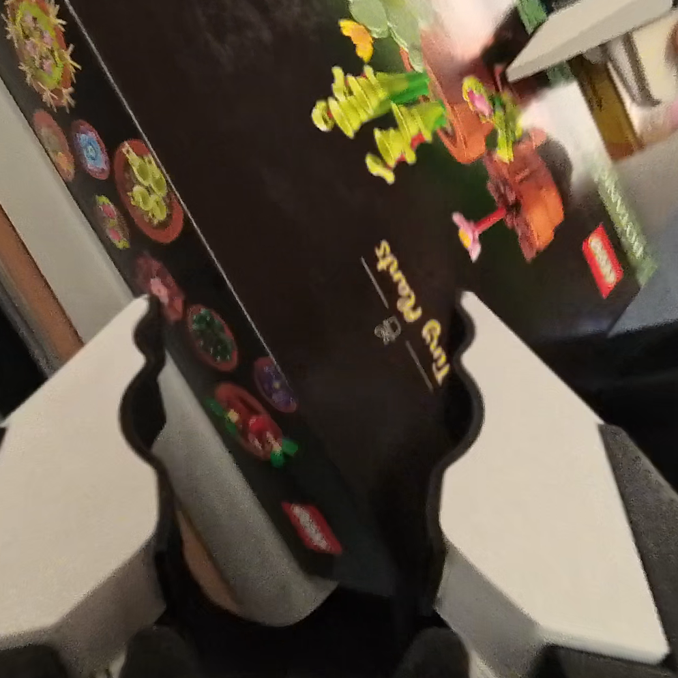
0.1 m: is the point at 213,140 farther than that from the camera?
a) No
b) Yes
b) Yes
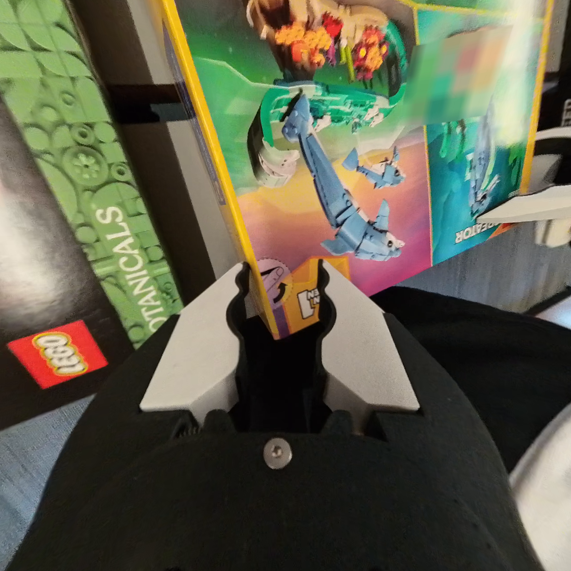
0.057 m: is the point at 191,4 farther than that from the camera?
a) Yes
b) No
a) Yes
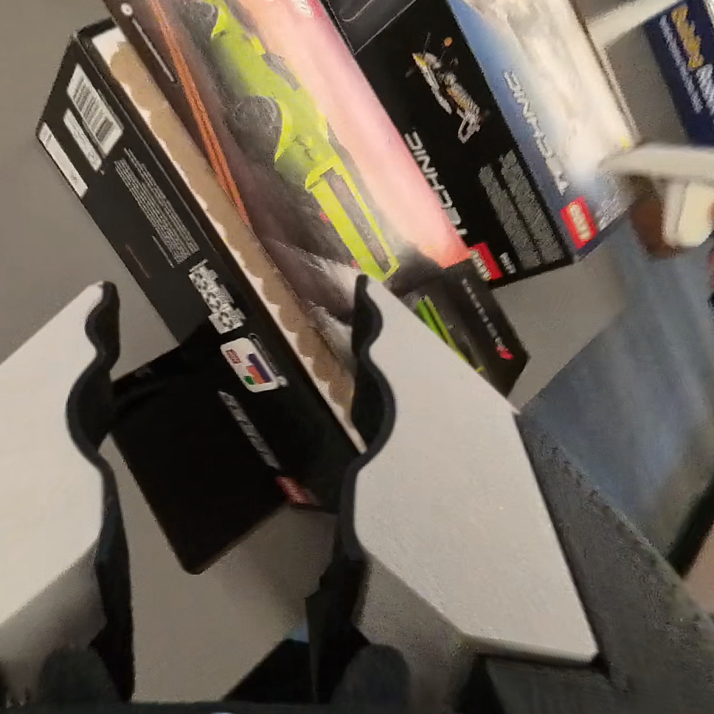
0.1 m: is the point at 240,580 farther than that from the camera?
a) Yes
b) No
a) Yes
